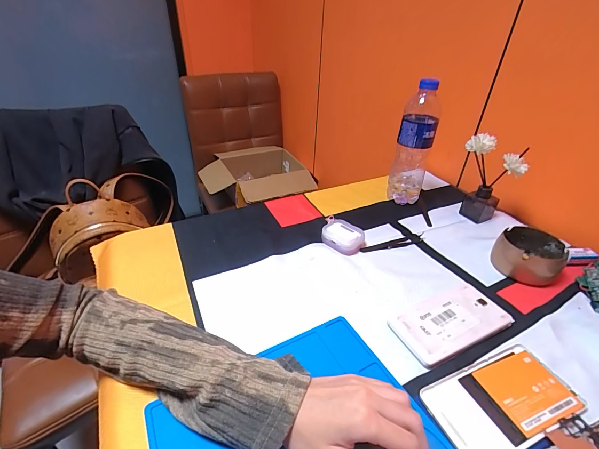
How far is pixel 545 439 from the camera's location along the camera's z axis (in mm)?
278

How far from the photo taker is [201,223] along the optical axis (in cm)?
54.2

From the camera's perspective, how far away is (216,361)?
282mm

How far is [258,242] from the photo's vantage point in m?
0.51

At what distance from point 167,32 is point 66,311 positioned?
1791 mm

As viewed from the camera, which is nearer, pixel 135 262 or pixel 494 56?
pixel 135 262

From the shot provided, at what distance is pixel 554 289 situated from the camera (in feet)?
1.46

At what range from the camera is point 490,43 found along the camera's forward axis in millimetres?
555

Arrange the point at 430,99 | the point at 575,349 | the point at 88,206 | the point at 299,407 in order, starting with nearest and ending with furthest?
the point at 299,407 → the point at 575,349 → the point at 430,99 → the point at 88,206

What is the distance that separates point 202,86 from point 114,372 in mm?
1169

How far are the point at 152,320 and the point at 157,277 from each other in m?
0.14

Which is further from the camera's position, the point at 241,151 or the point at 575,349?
the point at 241,151

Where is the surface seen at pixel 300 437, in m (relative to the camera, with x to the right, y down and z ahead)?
(0.001, 0.167, 0.245)

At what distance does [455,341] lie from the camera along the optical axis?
0.35 metres

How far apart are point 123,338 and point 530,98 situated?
2.624 feet

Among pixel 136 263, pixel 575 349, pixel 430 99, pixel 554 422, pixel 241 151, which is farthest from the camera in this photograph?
pixel 241 151

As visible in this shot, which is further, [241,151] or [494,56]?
[241,151]

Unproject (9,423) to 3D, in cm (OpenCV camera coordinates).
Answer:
(-52.1, 35.9, 56.2)

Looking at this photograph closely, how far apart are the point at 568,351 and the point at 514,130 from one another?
461 millimetres

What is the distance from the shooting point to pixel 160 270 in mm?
454

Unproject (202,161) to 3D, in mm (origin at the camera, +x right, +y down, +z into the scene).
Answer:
(-386, -252, 1243)

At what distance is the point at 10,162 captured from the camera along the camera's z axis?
26.91 inches

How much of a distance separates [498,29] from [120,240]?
73.4 cm
